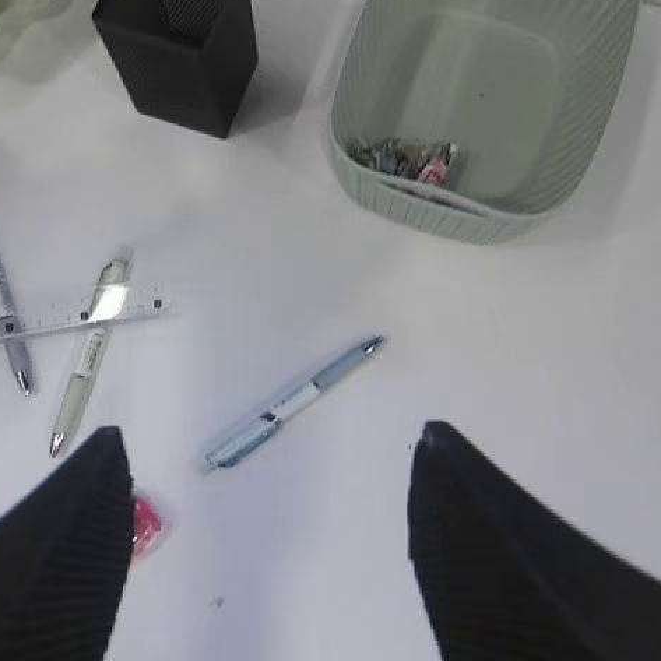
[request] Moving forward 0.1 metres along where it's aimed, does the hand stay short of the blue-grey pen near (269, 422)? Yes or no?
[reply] Yes
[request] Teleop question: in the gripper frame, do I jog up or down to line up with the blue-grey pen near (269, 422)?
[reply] Down
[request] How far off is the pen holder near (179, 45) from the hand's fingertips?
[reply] 0.33 metres
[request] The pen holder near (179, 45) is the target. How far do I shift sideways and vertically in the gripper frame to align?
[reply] 0.04 metres to the left and 0.04 metres up
